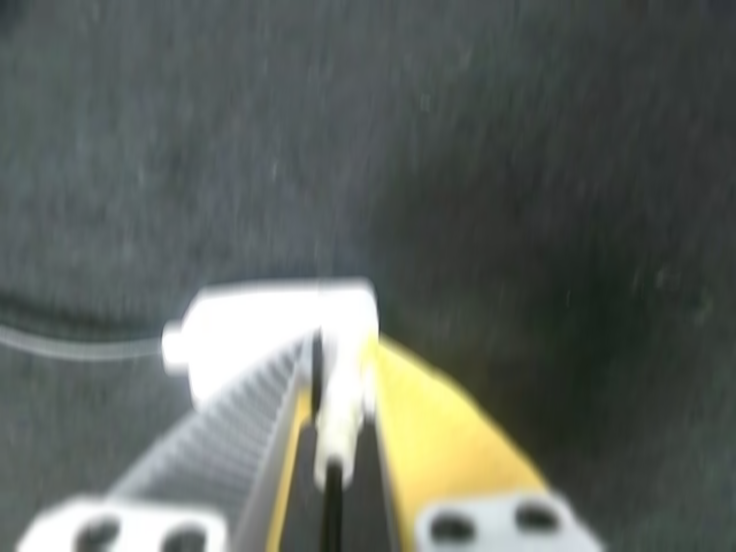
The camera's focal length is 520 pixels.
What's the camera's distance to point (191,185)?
11.0 cm
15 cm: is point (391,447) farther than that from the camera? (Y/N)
N
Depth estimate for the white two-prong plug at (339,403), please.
11.6 cm
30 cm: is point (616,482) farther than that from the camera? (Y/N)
N
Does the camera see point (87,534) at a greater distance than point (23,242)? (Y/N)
N
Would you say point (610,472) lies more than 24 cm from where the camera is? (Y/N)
N
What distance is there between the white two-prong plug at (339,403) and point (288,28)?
7.7 cm
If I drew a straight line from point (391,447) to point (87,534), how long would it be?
4.8 cm
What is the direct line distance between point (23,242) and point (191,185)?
4.2 cm
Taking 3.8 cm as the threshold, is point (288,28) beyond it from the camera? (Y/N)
Y
